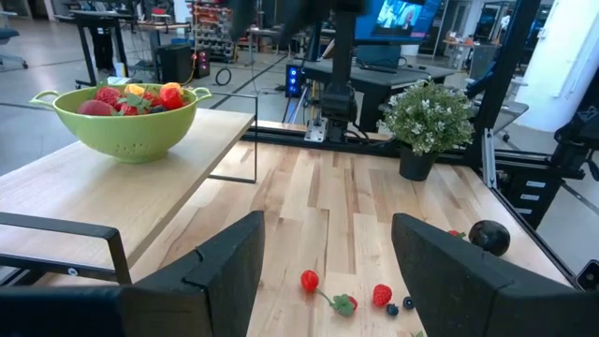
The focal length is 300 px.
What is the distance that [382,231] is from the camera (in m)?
0.525

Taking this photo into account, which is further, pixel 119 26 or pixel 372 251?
pixel 119 26

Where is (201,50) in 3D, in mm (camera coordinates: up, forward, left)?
(1543, 3853, 1287)

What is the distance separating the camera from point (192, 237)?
48.2 cm

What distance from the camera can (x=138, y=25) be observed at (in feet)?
11.199

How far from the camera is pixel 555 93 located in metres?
3.407

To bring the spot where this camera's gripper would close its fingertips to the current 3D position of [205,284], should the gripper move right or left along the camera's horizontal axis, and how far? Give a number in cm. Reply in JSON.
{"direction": "left", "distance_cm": 2.9}

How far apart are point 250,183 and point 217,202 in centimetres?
8.7

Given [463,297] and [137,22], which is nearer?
[463,297]

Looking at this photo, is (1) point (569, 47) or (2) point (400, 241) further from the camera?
(1) point (569, 47)

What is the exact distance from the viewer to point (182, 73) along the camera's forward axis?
361.5cm

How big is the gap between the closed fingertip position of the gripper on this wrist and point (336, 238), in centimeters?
41.0

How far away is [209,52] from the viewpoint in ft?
13.210

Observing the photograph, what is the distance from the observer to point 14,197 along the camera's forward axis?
284 mm

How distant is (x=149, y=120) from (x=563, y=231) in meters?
2.498

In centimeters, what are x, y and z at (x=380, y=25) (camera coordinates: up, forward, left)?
(53.4, 111.0, -28.8)

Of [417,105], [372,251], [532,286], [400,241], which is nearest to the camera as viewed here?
[532,286]

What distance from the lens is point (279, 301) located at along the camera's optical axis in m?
0.392

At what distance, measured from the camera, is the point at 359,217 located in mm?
554

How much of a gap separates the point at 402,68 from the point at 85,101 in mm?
1139

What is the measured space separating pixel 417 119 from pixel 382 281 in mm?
340

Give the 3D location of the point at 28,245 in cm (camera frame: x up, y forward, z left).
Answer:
(-5.6, 22.4, 20.5)

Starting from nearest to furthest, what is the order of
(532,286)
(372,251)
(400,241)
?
(532,286), (400,241), (372,251)

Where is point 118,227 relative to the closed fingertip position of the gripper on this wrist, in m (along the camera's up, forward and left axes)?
(-0.029, 0.150, 0.169)

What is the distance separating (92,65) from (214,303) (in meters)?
4.181

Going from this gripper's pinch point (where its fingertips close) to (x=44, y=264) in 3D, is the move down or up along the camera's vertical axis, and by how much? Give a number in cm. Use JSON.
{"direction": "down", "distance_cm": 4.8}

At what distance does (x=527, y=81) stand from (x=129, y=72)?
467.9cm
